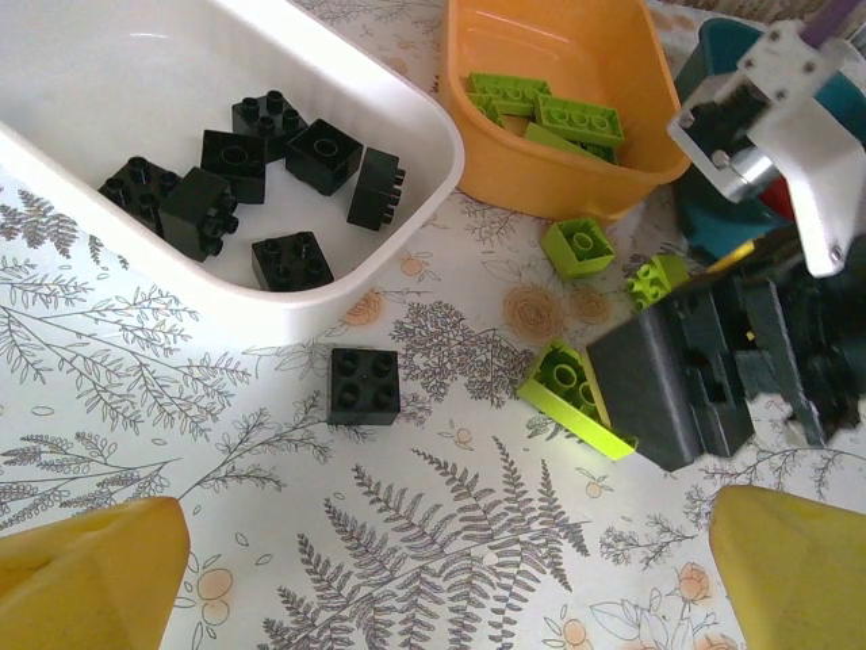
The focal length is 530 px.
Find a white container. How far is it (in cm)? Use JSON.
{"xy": [110, 81], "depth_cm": 30.3}
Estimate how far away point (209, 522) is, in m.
0.21
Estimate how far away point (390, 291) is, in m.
0.29
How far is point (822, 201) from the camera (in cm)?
15.9
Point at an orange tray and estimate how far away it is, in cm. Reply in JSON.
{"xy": [597, 53], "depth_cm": 45.3}
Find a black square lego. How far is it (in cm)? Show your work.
Pixel: (366, 375)
Endpoints: (363, 350), (363, 424)
Span in the image = 424 - 350 = 74 px
Actual span ≈ 3.5 cm
Distance = focal length × actual span / span in the image = 530 × 3.5 / 74 = 25.1 cm
